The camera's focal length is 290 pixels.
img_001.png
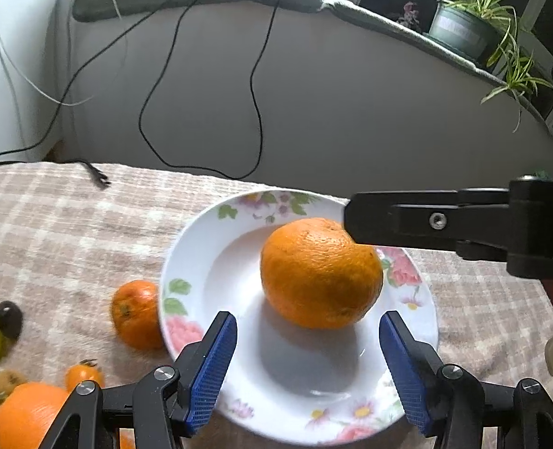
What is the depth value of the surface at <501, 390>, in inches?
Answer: 2.2
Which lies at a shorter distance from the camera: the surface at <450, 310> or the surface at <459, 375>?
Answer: surface at <459, 375>
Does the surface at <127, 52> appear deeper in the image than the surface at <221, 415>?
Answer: yep
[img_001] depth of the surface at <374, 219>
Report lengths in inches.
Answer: 3.7
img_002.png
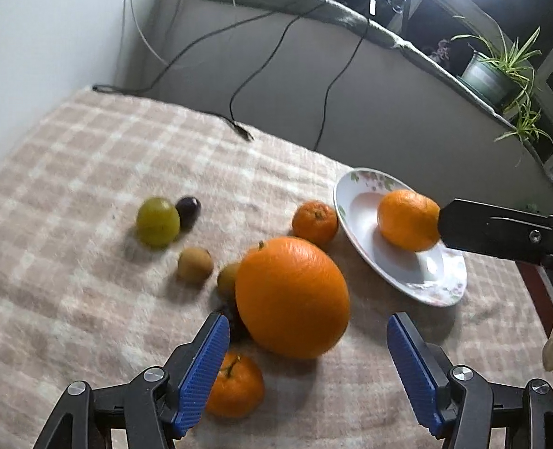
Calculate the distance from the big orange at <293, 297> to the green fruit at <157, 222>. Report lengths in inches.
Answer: 4.2
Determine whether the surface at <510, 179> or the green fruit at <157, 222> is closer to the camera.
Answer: green fruit at <157, 222>
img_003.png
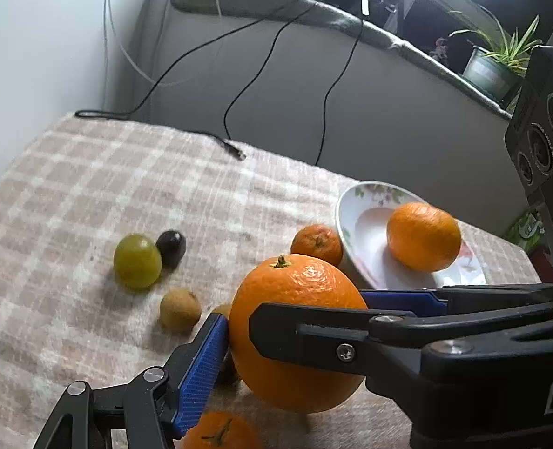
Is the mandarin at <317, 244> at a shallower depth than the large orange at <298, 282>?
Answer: nope
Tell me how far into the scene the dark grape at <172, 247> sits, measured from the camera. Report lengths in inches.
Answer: 7.3
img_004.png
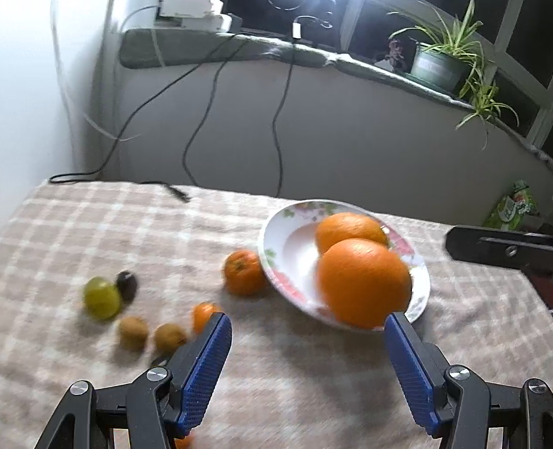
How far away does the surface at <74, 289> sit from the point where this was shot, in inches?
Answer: 8.4
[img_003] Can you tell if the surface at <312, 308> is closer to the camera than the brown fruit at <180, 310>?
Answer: yep
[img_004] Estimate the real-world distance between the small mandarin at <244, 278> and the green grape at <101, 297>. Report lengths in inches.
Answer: 4.9
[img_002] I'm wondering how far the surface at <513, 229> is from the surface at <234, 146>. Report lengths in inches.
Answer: 11.1
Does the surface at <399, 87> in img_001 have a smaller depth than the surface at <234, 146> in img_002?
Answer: nope
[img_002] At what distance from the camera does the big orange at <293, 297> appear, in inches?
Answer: 5.6
